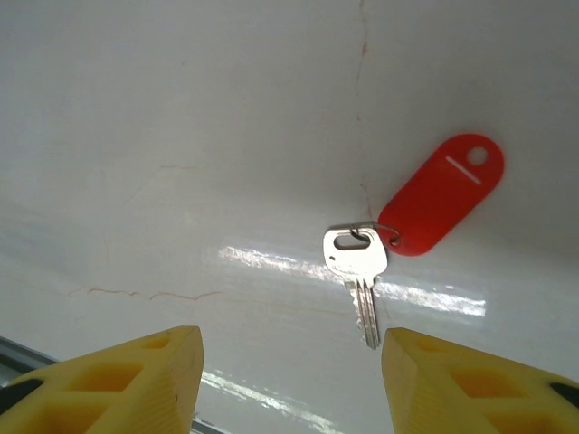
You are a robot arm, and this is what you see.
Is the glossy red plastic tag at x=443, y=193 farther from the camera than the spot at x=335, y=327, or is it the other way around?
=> The spot at x=335, y=327
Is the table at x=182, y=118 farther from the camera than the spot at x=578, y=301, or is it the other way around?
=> The table at x=182, y=118
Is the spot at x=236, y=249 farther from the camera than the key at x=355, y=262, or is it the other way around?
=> The spot at x=236, y=249
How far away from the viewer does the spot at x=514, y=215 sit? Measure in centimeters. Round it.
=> Approximately 11 centimeters
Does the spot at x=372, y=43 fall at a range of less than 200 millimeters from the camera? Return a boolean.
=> True
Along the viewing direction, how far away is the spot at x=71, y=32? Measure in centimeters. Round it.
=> Approximately 17 centimeters
